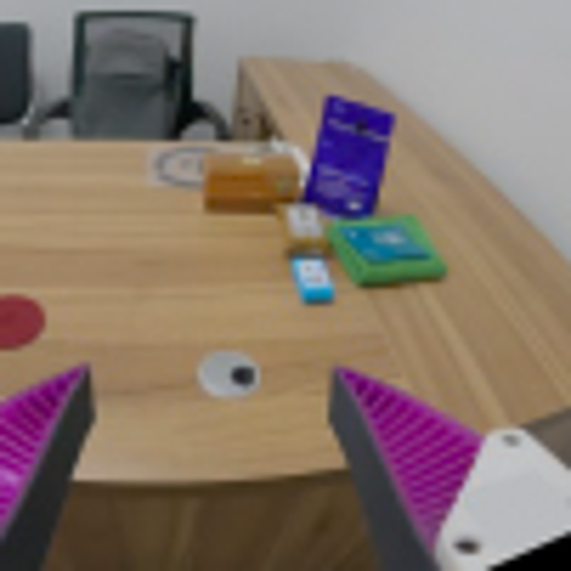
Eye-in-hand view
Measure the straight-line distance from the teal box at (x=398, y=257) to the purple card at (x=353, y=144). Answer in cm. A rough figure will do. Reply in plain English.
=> Roughly 20 cm.
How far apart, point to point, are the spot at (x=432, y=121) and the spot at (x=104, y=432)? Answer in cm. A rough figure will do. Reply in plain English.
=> About 122 cm, straight-line.
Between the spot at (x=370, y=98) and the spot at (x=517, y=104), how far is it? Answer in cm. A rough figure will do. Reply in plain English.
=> About 55 cm, straight-line.
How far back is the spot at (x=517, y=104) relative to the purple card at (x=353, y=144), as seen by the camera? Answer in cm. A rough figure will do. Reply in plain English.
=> by 20 cm
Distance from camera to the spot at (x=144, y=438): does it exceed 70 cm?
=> no
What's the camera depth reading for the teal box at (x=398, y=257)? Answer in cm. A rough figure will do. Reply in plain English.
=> 72 cm.
